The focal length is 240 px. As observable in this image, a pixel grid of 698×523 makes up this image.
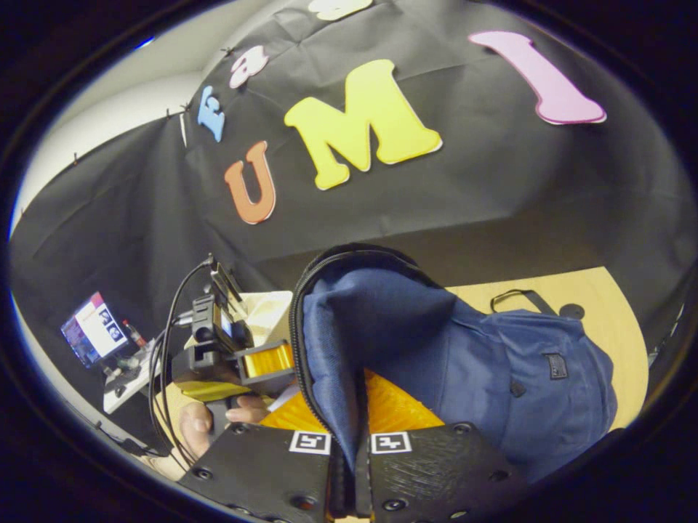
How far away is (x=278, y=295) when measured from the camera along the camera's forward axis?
446 mm

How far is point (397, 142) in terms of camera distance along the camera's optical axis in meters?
0.501

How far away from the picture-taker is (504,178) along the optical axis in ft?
1.299

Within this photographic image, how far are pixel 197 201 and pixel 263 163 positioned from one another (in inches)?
27.47

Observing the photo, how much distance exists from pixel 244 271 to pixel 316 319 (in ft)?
3.626

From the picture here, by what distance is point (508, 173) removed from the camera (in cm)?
38.7

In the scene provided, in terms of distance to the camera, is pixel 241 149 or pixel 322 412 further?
pixel 241 149

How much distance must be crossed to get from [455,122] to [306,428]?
1.925ft

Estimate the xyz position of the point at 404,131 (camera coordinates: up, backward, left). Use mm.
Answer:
(352, -477, -128)

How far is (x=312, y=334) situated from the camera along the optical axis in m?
0.104

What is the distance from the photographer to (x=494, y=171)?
1.322 feet

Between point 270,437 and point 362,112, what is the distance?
683 mm

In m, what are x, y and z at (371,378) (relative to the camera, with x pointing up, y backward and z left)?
(-0.070, -0.114, -0.013)

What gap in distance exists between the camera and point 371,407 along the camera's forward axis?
87 millimetres

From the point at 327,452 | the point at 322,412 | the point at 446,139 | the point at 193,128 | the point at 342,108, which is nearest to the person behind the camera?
the point at 327,452

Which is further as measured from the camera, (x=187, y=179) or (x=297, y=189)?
(x=187, y=179)

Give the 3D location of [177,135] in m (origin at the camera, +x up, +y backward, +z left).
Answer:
(1.015, -1.078, 1.148)

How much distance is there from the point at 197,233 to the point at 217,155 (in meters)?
0.544

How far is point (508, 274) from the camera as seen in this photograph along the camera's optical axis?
48.7 cm

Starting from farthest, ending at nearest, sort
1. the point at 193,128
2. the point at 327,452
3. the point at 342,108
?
the point at 193,128
the point at 342,108
the point at 327,452

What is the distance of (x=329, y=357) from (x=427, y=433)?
0.056m

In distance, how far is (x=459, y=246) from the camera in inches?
20.59

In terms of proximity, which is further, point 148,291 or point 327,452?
point 148,291
